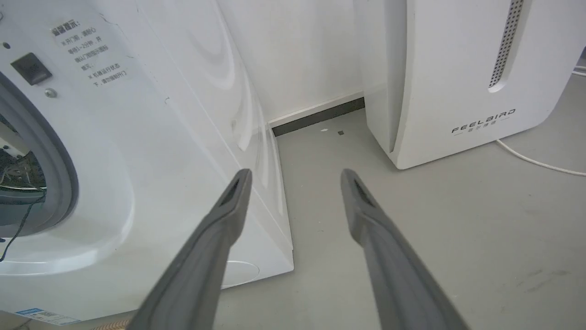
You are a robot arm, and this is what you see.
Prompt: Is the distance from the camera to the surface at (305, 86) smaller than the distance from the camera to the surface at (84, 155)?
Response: No

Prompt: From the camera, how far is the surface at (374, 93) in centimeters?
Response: Roughly 53.2 centimetres.

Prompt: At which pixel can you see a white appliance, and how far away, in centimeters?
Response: (458, 69), 38.0 centimetres

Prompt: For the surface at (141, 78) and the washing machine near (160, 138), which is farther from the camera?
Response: That's the washing machine near (160, 138).

